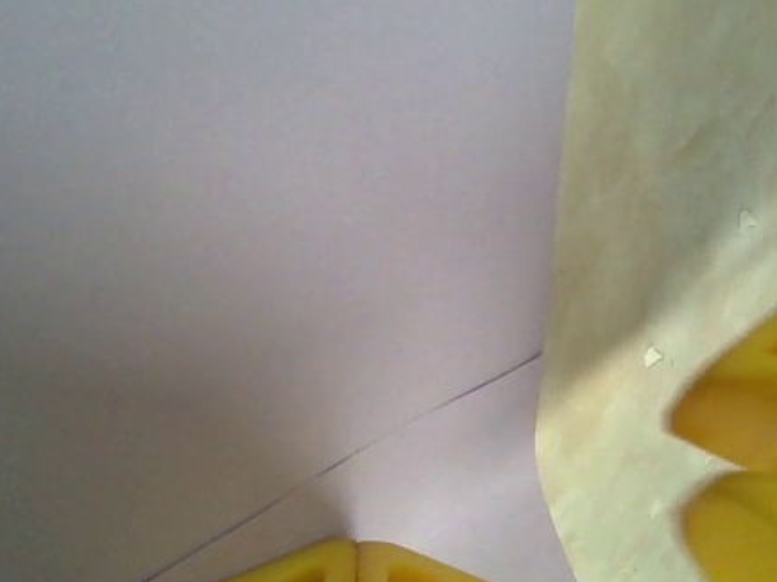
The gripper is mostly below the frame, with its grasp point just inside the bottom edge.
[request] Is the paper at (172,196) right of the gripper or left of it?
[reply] From the hand's current position, the paper at (172,196) is to the left.
